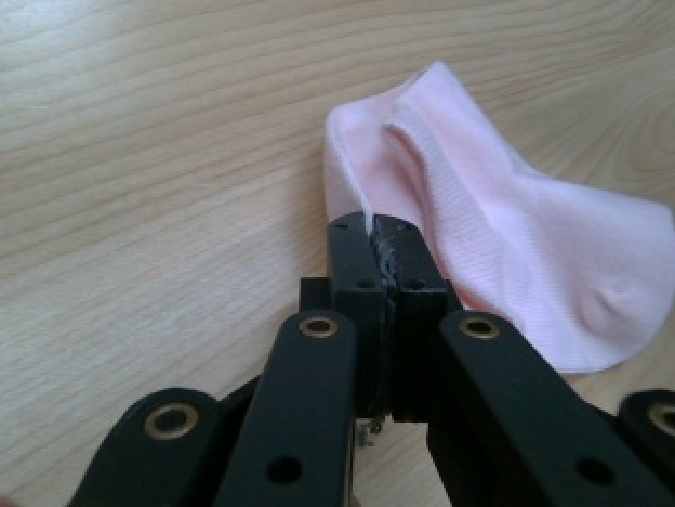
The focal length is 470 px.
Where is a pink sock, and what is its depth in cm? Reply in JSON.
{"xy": [557, 252], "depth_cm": 13.4}
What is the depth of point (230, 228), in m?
0.117
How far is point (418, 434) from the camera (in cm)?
10.3
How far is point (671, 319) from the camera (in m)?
0.155
